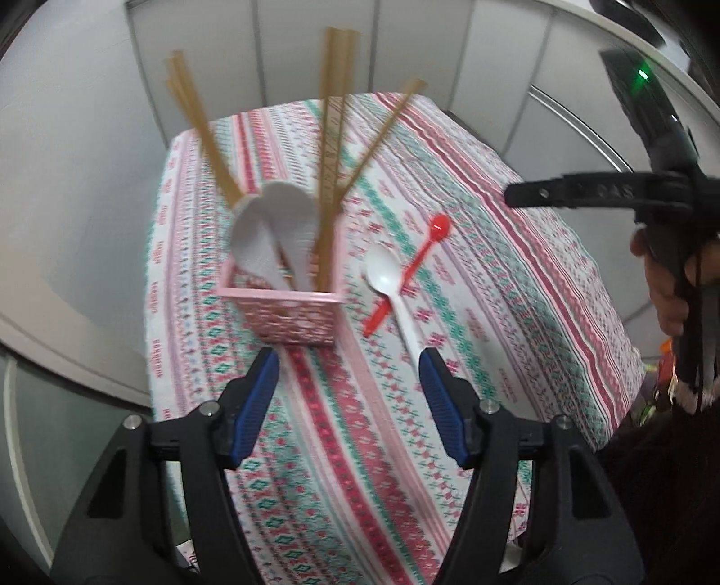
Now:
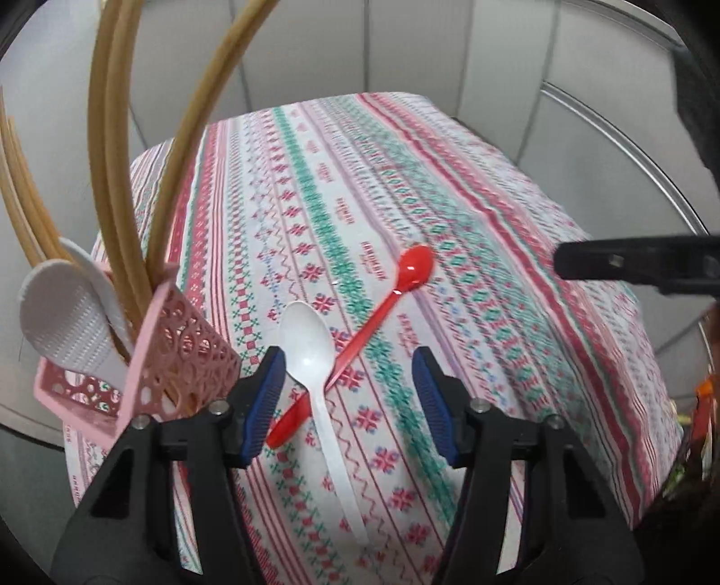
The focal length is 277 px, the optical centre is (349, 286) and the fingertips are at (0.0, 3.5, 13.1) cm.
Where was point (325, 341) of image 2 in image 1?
[394, 266]
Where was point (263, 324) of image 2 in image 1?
[347, 259]
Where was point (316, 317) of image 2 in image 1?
[387, 252]
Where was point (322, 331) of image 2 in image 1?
[392, 261]
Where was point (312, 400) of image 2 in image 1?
[392, 300]
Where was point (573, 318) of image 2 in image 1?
[543, 266]
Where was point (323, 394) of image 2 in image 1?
[397, 297]
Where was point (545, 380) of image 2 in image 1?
[527, 301]
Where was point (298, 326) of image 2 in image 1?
[374, 258]
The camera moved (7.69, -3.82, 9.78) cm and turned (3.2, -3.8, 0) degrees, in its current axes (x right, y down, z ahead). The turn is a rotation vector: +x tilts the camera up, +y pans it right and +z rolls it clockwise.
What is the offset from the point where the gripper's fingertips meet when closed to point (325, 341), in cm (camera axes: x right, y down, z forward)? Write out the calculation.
In image 1: (394, 266)
Lens distortion: small
With the camera's turn undone = (394, 266) rotated by (-3.2, 3.8, 0) degrees = (413, 281)
Shift in x = 413 - 325 = 88 px
Pixels from centre = 413 - 349 = 64 px
Depth = (focal length * move right - pixels from centre * move ahead) / shift = (277 * 7.69 - 64 * 9.78) / 88 = (2130.13 - 625.92) / 88 = 1504.21 / 88 = 17.1 cm
Right of the camera = (x - centre x) * depth / focal length = (325 - 349) * 17.1 / 277 = -1.5 cm
Down from the camera = (y - centre y) * depth / focal length = (341 - 286) * 17.1 / 277 = 3.4 cm
From the fingertips = (right, down, depth) - fingertips = (-1.5, 3.4, 17.1) - (0.0, 3.5, 13.1) = (-1.5, -0.1, 4.0) cm
Between the fingers? no
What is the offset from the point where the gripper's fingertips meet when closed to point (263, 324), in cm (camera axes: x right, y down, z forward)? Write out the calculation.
In image 1: (347, 259)
Lens distortion: small
With the camera's turn undone = (347, 259) rotated by (-3.2, 3.8, 0) degrees = (365, 275)
Shift in x = 365 - 263 = 102 px
Pixels from centre = 365 - 349 = 16 px
Depth = (focal length * move right - pixels from centre * move ahead) / shift = (277 * 7.69 - 16 * 9.78) / 102 = (2130.13 - 156.48) / 102 = 1973.65 / 102 = 19.3 cm
Right of the camera ≈ -6.2 cm
Down from the camera ≈ 2.8 cm
From the fingertips = (right, down, depth) - fingertips = (-6.2, 2.8, 19.3) - (0.0, 3.5, 13.1) = (-6.2, -0.7, 6.2) cm
Between the fingers? no
